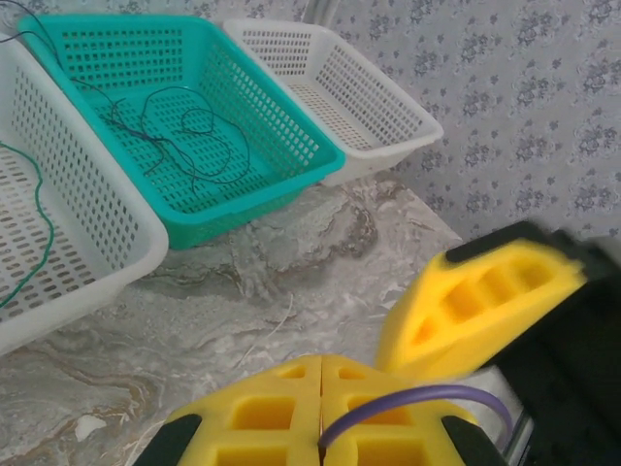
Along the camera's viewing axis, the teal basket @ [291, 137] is 53.9 centimeters out.
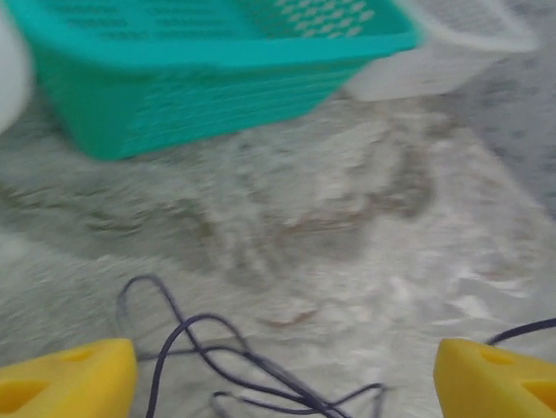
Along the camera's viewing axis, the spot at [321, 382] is 21.0 centimeters out.
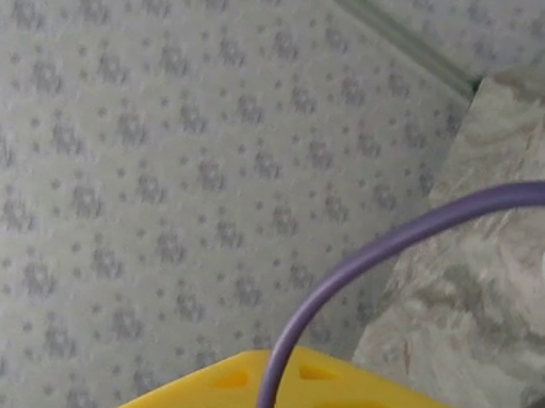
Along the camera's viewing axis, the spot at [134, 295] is 77.8 centimeters out.
